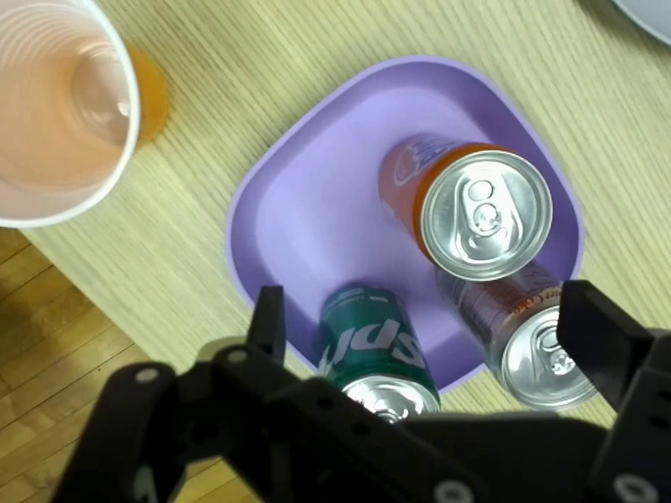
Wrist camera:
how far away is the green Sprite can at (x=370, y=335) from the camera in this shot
26.5cm
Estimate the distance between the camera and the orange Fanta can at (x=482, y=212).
20.7cm
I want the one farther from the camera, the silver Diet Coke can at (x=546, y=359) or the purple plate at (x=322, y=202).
the purple plate
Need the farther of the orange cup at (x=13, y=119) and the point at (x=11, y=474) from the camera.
the point at (x=11, y=474)
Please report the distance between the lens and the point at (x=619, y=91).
30.5cm
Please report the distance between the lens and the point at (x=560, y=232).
31.0cm
